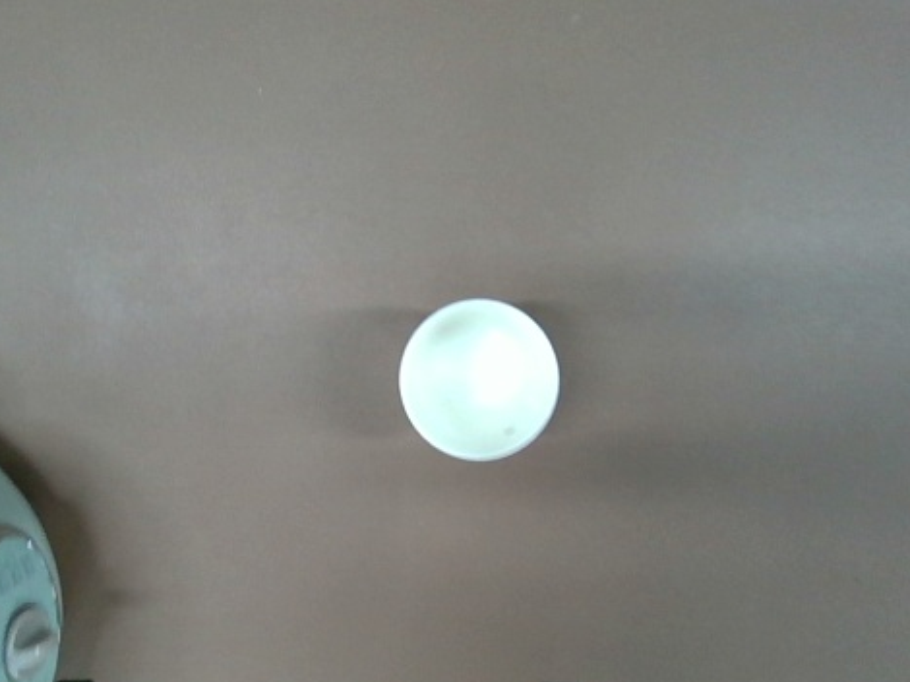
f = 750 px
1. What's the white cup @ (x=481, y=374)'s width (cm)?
I'd say 7.7 centimetres.
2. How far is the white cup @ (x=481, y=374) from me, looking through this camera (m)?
Around 0.384 metres.
